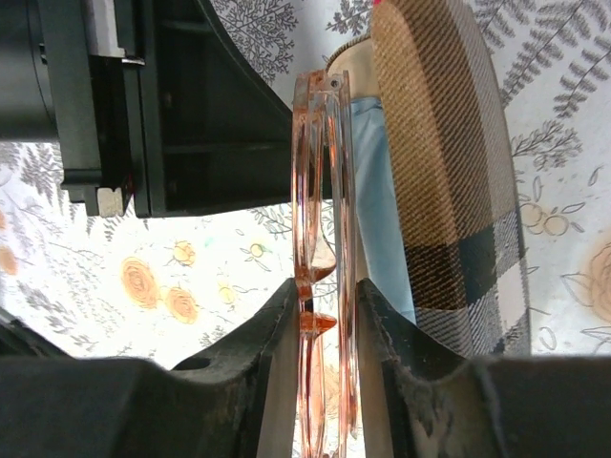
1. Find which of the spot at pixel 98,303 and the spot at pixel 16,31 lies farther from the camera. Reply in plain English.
Of the spot at pixel 98,303 and the spot at pixel 16,31, the one farther from the camera is the spot at pixel 98,303.
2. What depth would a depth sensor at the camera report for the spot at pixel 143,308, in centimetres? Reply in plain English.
From the look of it, the spot at pixel 143,308 is 30 cm from the camera.
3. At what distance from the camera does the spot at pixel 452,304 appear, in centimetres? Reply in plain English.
The spot at pixel 452,304 appears at a camera distance of 11 cm.
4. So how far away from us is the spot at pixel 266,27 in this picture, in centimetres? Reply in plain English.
The spot at pixel 266,27 is at a depth of 20 cm.
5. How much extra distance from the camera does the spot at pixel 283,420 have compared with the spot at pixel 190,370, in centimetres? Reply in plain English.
The distance from the camera to the spot at pixel 283,420 minus the distance to the spot at pixel 190,370 comes out to 2 cm.
